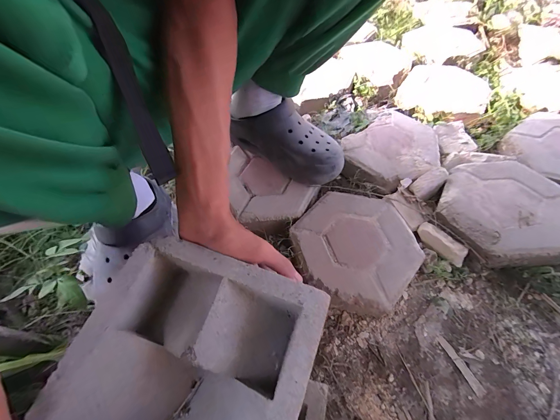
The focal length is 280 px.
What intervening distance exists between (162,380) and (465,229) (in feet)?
1.619

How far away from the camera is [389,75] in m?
0.728

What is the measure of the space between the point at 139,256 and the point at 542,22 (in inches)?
50.52

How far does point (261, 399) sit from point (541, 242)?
0.485 m

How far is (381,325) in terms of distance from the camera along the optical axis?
43.9cm

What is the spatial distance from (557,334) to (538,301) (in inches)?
1.95

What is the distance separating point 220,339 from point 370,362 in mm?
272

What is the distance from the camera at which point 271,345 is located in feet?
0.944

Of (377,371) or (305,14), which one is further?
(377,371)

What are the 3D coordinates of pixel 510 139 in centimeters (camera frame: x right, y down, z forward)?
(48.8, -14.9, 58.8)

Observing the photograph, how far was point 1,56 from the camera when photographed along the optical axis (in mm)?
122

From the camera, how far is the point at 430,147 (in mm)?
566

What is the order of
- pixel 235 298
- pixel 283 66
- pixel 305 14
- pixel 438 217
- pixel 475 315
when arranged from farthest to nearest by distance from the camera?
pixel 438 217, pixel 475 315, pixel 283 66, pixel 305 14, pixel 235 298

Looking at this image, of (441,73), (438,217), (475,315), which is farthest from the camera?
(441,73)

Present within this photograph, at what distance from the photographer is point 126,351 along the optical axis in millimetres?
254

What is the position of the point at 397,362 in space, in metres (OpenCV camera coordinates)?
(0.176, 0.228, 0.415)

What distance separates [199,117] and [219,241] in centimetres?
12.8

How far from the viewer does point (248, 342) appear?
273mm

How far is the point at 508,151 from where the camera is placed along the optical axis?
1.876 feet

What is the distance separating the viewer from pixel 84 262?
45.0 centimetres

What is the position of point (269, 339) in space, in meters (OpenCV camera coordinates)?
(-0.011, 0.134, 0.287)

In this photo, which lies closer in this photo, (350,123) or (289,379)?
(289,379)
